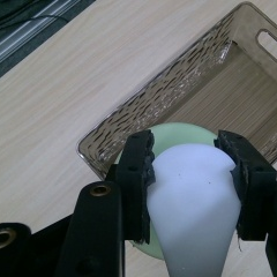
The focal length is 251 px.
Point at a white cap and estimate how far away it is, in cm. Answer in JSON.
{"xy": [193, 195], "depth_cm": 8.3}
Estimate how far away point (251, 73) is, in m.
0.356
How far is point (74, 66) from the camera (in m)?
0.372
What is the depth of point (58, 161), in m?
0.343
